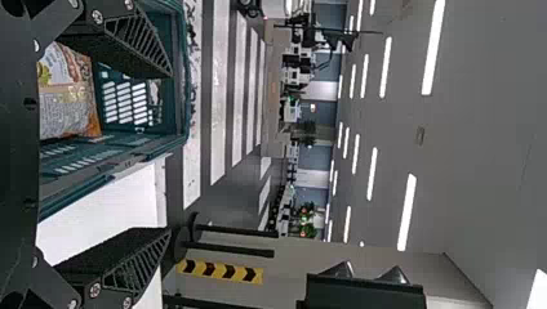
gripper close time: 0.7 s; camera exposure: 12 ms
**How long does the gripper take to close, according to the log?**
0.7 s

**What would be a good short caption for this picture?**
Sideways wrist-camera view of a robotics workspace

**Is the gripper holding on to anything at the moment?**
No, the gripper's jaws are open and nothing is held between them.

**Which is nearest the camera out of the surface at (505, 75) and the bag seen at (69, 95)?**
the bag seen at (69, 95)

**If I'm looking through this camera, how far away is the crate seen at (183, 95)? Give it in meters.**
0.44 m

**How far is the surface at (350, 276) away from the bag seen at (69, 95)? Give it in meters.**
1.90 m

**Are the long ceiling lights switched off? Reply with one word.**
No

